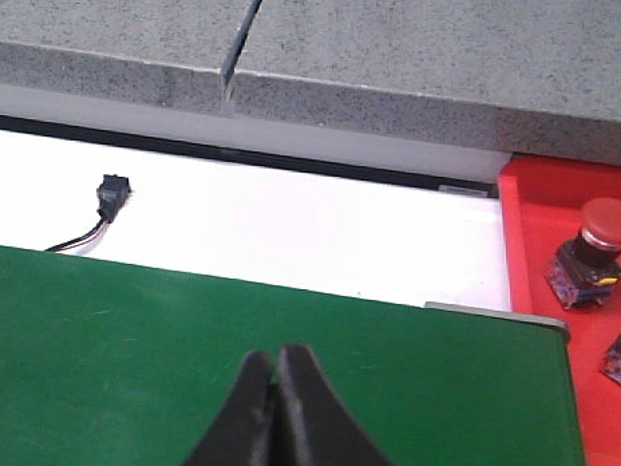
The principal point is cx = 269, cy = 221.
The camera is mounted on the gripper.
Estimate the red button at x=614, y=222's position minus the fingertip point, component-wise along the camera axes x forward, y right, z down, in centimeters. (29.0, 20.8, -3.1)
